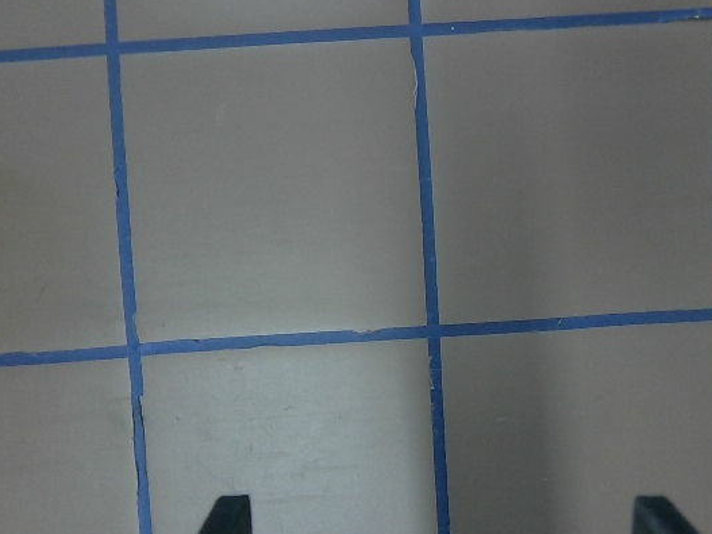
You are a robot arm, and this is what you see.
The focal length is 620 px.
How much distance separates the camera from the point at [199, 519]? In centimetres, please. 51.4 cm
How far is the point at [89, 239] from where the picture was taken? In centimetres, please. 51.6 cm
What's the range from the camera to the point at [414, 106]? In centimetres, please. 50.1 cm
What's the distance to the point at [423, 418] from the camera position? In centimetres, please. 50.3 cm
